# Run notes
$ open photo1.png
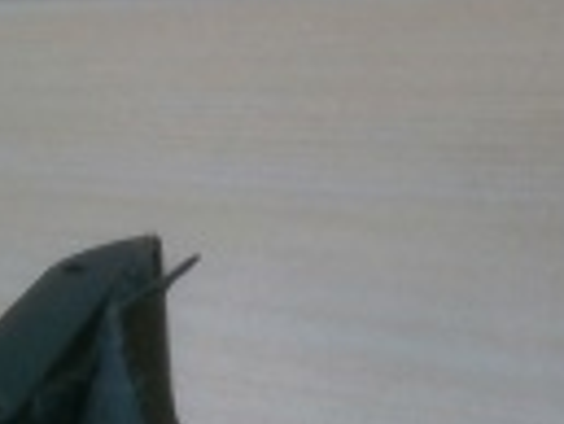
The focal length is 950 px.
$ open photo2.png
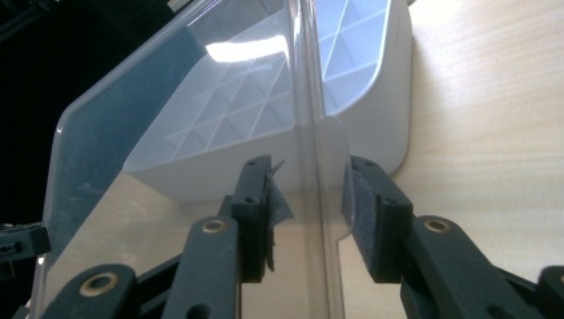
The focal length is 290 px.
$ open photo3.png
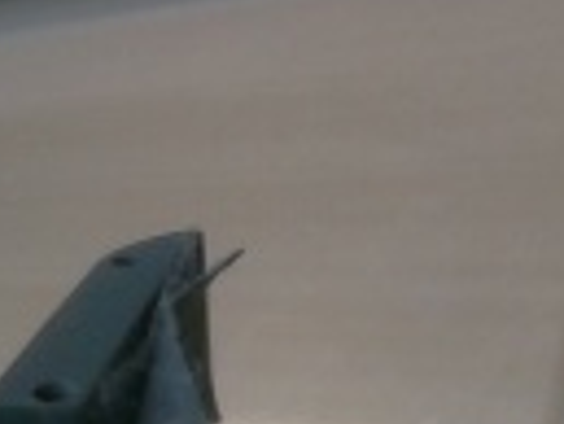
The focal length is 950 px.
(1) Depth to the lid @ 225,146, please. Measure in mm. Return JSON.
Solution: {"result_mm": 222}
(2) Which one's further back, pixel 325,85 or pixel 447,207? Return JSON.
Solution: {"result": "pixel 325,85"}
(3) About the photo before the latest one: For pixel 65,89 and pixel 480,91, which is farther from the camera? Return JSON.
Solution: {"result": "pixel 65,89"}
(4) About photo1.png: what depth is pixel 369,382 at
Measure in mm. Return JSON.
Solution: {"result_mm": 155}
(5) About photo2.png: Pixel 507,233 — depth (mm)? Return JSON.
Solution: {"result_mm": 157}
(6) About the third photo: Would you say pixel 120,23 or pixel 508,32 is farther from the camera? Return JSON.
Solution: {"result": "pixel 120,23"}
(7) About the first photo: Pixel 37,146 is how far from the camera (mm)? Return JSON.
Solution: {"result_mm": 226}
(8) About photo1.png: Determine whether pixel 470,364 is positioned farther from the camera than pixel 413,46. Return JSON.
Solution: {"result": false}
